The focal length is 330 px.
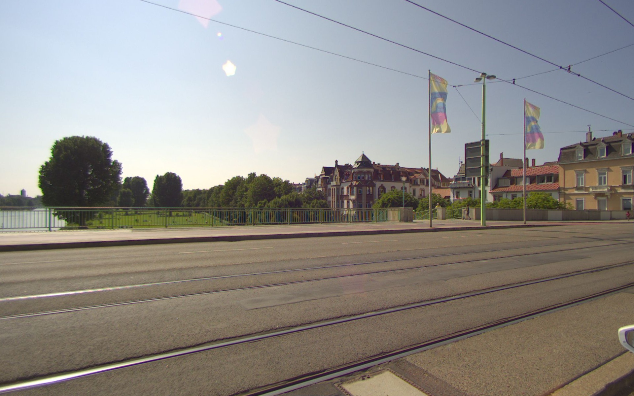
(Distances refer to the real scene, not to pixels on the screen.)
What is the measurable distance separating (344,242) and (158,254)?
20.7ft

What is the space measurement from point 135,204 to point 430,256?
15.0 m

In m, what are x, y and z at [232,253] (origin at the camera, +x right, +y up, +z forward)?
(-2.46, -1.46, 9.25)

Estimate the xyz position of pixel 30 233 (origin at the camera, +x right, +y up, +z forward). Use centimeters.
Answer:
(-1111, -124, 1250)

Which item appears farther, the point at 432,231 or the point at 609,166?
the point at 609,166

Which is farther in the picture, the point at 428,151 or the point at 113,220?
the point at 428,151

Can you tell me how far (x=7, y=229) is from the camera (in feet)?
44.9

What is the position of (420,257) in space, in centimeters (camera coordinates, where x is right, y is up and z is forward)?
(263, -143, 850)

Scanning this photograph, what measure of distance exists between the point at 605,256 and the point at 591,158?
50.8m

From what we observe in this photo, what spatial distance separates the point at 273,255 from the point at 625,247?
38.1 feet

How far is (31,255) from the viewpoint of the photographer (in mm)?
8703

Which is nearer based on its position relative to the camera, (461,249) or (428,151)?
(461,249)

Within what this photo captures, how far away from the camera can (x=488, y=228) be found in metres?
20.7

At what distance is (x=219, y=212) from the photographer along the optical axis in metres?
18.9

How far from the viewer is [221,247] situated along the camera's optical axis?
10.5m

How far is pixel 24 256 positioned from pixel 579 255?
1509cm

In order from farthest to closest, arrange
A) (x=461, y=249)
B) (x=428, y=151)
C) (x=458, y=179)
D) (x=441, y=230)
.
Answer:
(x=458, y=179) > (x=428, y=151) > (x=441, y=230) > (x=461, y=249)

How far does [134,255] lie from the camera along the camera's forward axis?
8944mm

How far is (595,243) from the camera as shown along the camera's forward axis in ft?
39.2

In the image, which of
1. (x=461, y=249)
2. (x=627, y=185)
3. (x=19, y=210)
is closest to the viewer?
(x=461, y=249)

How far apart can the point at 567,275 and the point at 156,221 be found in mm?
17500

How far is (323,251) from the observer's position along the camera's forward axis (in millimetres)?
9869

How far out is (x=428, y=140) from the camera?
21.3 m
